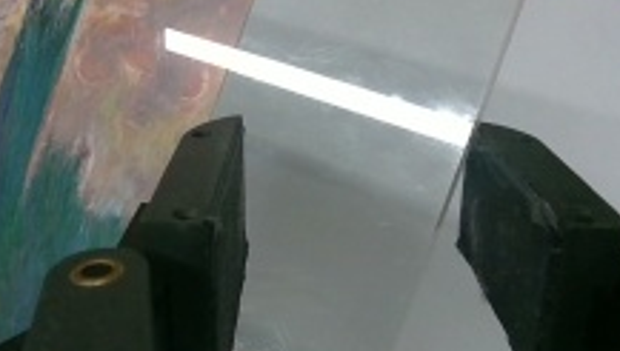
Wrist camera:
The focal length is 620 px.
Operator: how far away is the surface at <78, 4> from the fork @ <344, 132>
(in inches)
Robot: can't see any fork
Operator: Who is nearer to the camera, the painting @ <27, 75> or the surface at <581, 141>?
Robot: the painting @ <27, 75>
Operator: Check: the surface at <75, 278> nearer than 2 in to camera?
Robot: no
Operator: Next, the distance between the surface at <78, 161> and the surface at <604, 135>. (in inches)
Robot: 8.1 in
